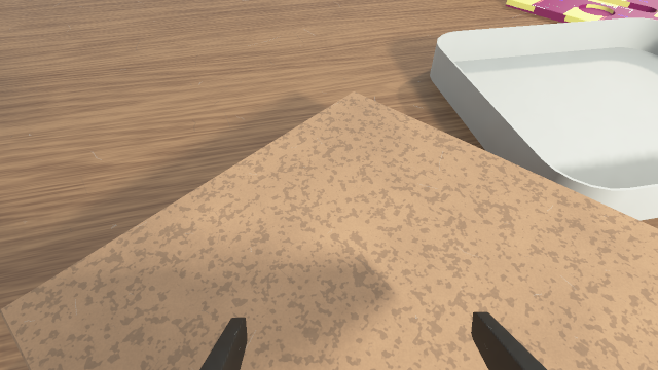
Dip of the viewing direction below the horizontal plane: 45 deg
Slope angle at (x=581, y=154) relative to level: 0 deg
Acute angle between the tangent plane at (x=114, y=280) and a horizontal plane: 0 deg
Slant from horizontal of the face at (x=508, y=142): 90 deg
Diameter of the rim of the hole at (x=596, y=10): 4 cm
